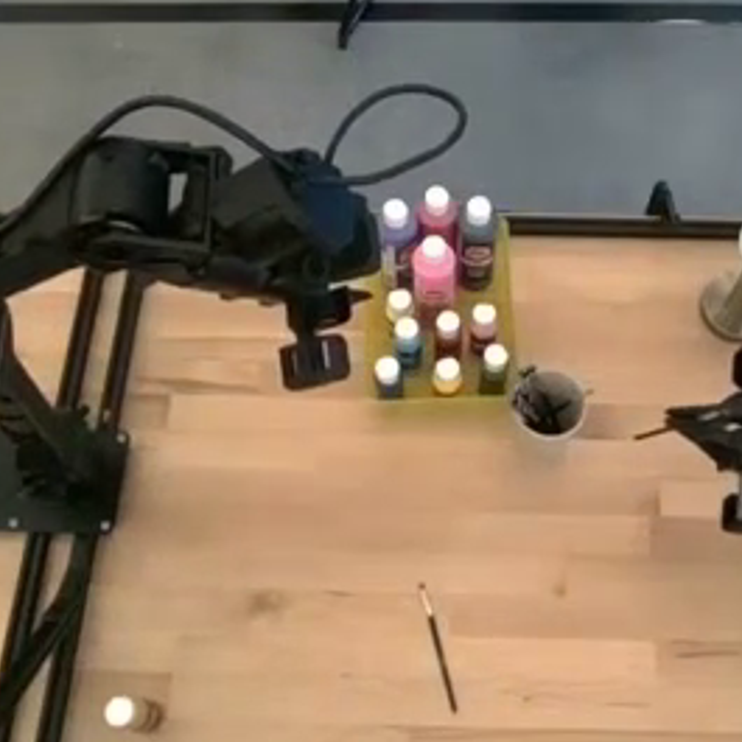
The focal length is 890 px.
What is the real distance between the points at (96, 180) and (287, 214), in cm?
11.2
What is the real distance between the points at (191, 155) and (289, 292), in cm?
12.5
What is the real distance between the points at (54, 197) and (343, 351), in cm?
21.8
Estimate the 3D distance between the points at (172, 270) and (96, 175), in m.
0.078
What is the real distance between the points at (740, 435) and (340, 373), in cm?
39.6
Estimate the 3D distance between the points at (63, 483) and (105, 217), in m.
0.497
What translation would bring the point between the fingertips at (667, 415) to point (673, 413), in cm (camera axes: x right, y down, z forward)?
0.4, -0.3, -0.4
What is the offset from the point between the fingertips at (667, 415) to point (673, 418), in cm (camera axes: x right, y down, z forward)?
0.4, 0.2, -0.6
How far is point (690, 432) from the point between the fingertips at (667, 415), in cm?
2.6
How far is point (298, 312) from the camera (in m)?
0.674
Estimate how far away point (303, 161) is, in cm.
55.1
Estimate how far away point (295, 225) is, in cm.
53.7
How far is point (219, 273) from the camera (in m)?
0.585
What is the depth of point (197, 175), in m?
0.552
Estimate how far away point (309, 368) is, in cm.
65.8
